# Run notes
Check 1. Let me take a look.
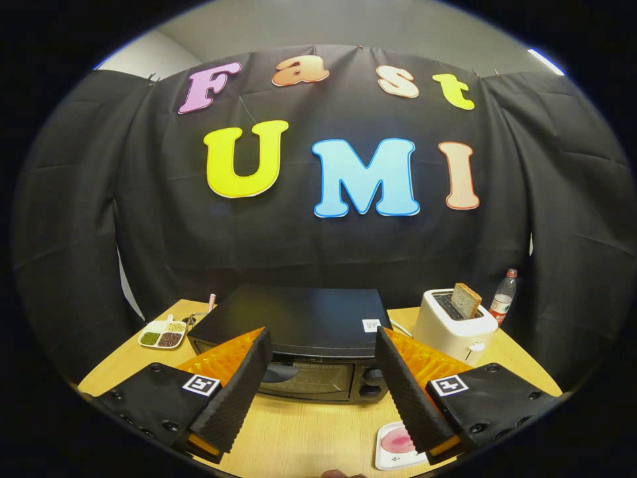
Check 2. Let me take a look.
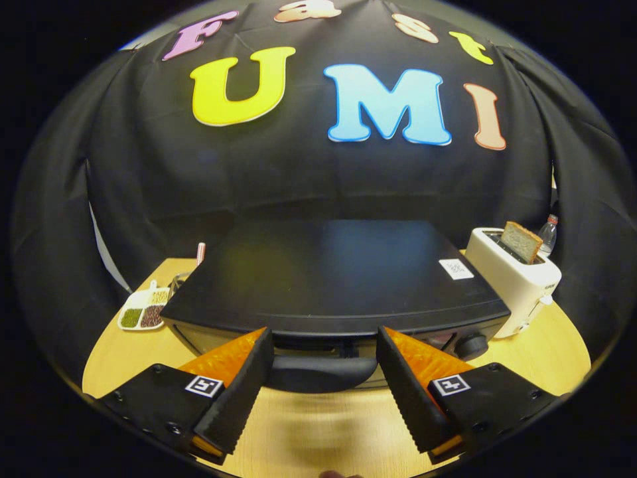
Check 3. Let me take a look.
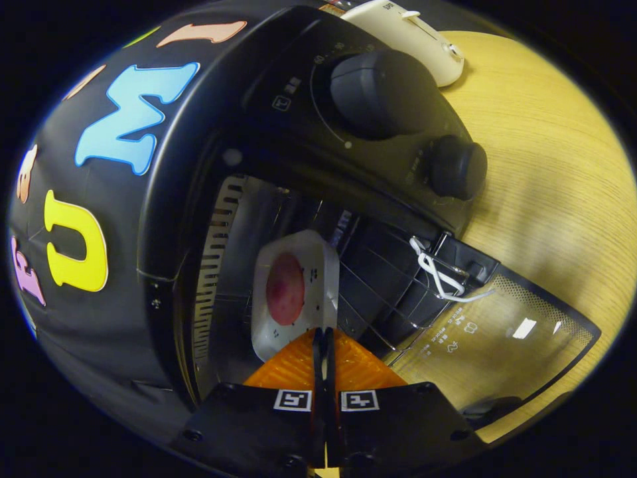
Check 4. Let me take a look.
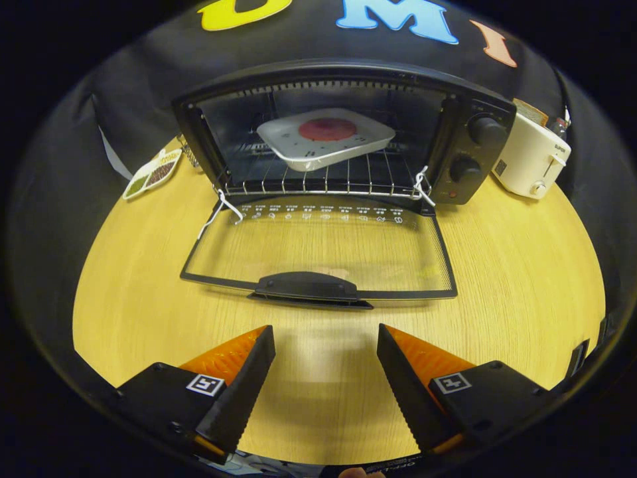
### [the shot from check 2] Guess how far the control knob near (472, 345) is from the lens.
12.4 centimeters.

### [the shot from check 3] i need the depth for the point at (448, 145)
7.8 centimeters.

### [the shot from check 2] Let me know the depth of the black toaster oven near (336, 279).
19.4 centimeters.

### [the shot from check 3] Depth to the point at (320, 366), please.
9.1 centimeters.

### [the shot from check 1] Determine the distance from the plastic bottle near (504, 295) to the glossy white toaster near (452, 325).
31.1 centimeters.

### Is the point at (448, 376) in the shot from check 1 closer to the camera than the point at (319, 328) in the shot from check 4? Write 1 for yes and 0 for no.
1

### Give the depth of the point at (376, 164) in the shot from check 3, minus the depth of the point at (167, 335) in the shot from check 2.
-19.8 centimeters.

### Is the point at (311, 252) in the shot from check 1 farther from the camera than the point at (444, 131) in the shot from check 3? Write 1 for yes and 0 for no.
1

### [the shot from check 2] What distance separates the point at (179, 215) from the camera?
56.8 centimeters.

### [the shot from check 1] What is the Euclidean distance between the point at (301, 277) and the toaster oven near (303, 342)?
45.1 centimeters.

